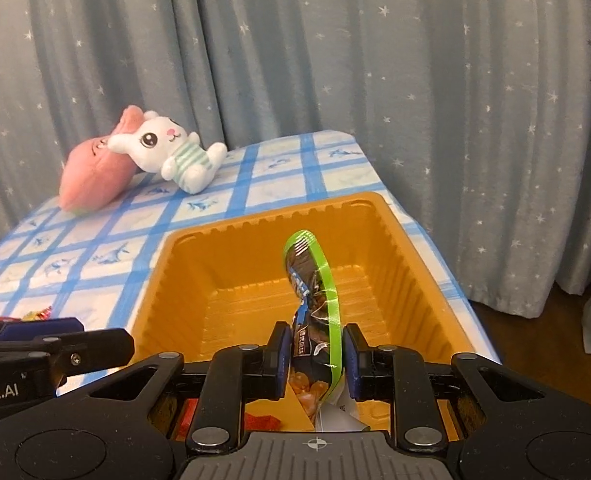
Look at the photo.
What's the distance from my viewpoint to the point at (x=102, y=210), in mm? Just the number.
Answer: 615
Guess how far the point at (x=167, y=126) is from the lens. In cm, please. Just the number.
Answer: 55
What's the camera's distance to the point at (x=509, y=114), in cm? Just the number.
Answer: 79
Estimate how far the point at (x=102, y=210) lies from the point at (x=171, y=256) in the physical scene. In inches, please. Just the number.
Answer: 16
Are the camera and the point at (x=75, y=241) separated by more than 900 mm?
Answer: no
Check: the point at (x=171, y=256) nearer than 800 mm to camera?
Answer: yes
